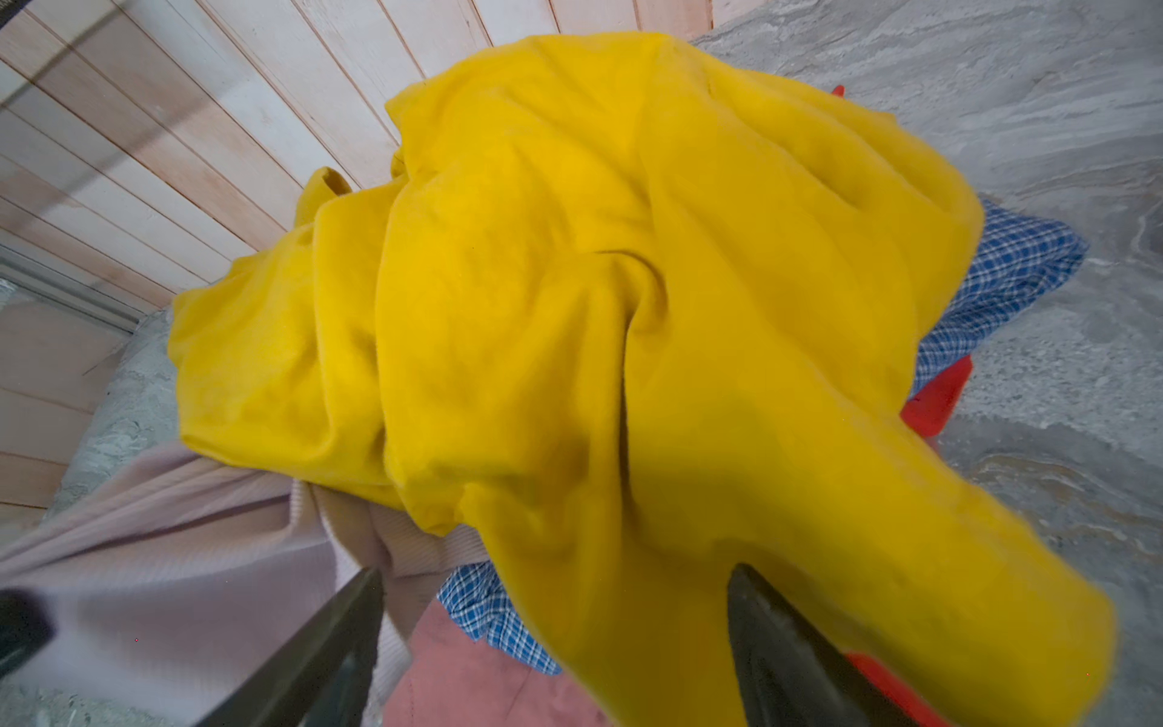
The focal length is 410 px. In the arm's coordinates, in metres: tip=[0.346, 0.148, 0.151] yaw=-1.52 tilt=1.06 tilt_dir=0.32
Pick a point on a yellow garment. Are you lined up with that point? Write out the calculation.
Yellow garment: pixel (579, 344)
Where the gripper would land, going straight down: (665, 599)
Offset right in the image ≈ 0.013 m, after correcting for the viewing angle (in raw pixels, the point is left of the landing spot)
Offset up in the image ≈ 0.053 m
Image right, in the arm's axes = (cos(yaw), sin(yaw)) = (cos(-1.52), sin(-1.52)) = (0.051, -0.999)
Image up, in the arm's axes = (-sin(yaw), cos(yaw)) = (0.999, 0.051)
Move = offset right × image right + offset up × image up = 0.013 × (0.051, -0.999) + 0.053 × (0.999, 0.051) = (0.054, -0.010) m
New position = tip + move = (0.346, 0.148) + (0.054, -0.010) = (0.400, 0.138) m
Length of the move = √(0.054² + (-0.010)²) = 0.055 m
Lined up (within 0.02 m)? 0.055 ≥ 0.02, so no
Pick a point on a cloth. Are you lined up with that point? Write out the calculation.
Cloth: pixel (183, 571)
Where the gripper would land, going straight down: (665, 599)
Offset right in the image ≈ -0.091 m
Offset up in the image ≈ 0.005 m
Image right, in the arm's axes = (cos(yaw), sin(yaw)) = (cos(-1.52), sin(-1.52)) = (0.051, -0.999)
Image up, in the arm's axes = (-sin(yaw), cos(yaw)) = (0.999, 0.051)
Move = offset right × image right + offset up × image up = -0.091 × (0.051, -0.999) + 0.005 × (0.999, 0.051) = (0.000, 0.091) m
New position = tip + move = (0.346, 0.148) + (0.000, 0.091) = (0.346, 0.239) m
Length of the move = √(0.000² + 0.091²) = 0.091 m
Lined up (within 0.02 m)? 0.091 ≥ 0.02, so no
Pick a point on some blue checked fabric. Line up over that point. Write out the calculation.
Blue checked fabric: pixel (1031, 251)
Where the gripper would land, going straight down: (665, 599)
Offset right in the image ≈ 0.169 m
Offset up in the image ≈ 0.109 m
Image right, in the arm's axes = (cos(yaw), sin(yaw)) = (cos(-1.52), sin(-1.52)) = (0.051, -0.999)
Image up, in the arm's axes = (-sin(yaw), cos(yaw)) = (0.999, 0.051)
Move = offset right × image right + offset up × image up = 0.169 × (0.051, -0.999) + 0.109 × (0.999, 0.051) = (0.118, -0.163) m
New position = tip + move = (0.346, 0.148) + (0.118, -0.163) = (0.464, -0.015) m
Length of the move = √(0.118² + (-0.163)²) = 0.201 m
Lined up before the move (within 0.02 m)? 0.201 ≥ 0.02, so no
